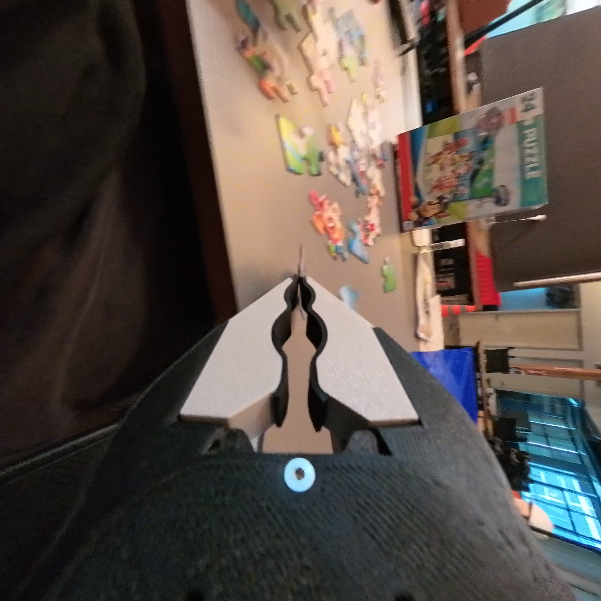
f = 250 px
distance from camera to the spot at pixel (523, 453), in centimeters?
199.2 cm.
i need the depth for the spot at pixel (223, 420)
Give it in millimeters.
64 mm.
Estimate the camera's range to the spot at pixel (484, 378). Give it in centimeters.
389.1 cm.
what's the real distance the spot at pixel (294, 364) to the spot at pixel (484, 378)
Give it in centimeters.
478.5 cm.
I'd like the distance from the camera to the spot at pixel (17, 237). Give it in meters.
0.113 m.
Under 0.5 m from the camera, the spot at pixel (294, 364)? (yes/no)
Yes.
